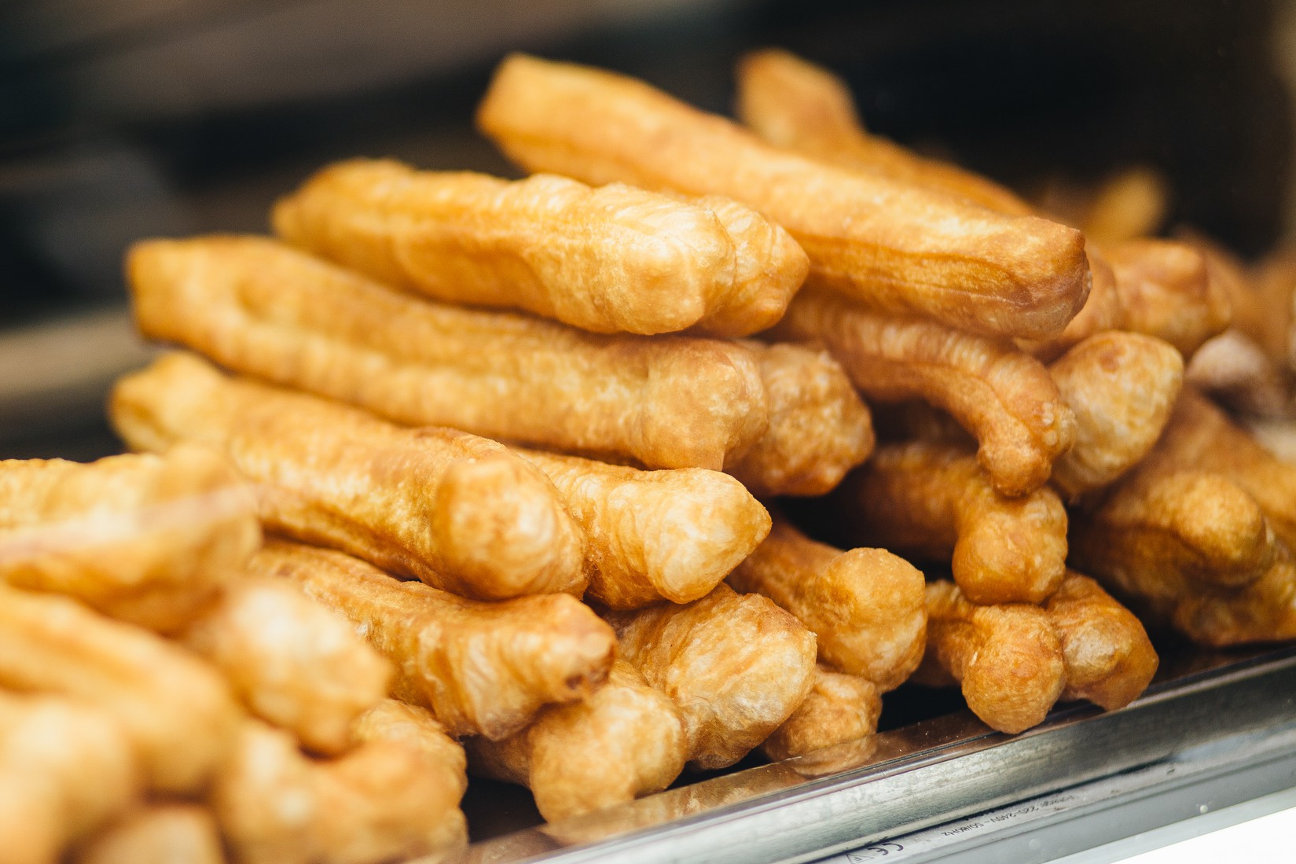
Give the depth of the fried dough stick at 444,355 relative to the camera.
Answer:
Its depth is about 0.333 m.
